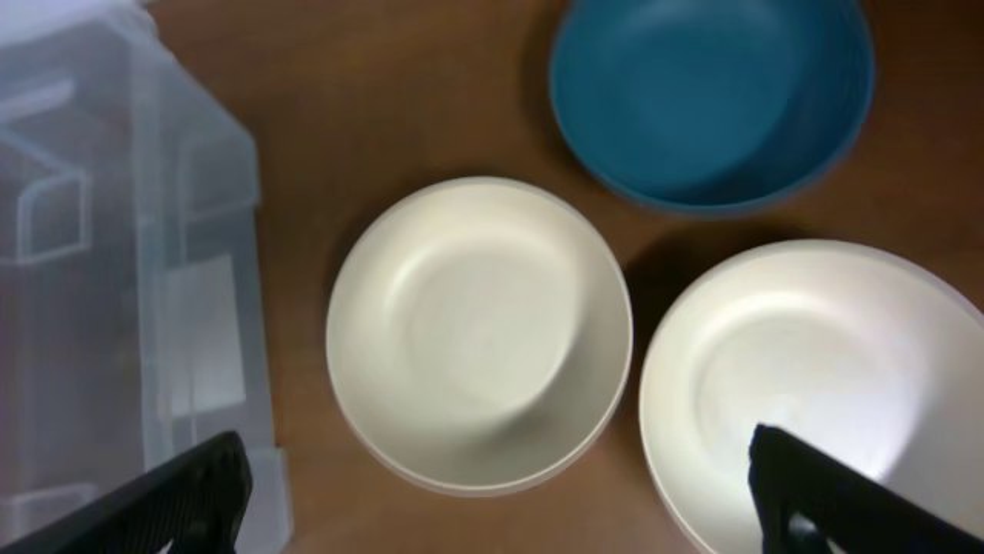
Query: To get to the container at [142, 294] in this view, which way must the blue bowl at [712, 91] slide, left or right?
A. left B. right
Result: A
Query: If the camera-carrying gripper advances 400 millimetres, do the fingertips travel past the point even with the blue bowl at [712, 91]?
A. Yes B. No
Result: A
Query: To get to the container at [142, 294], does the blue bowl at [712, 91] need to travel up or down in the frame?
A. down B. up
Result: A
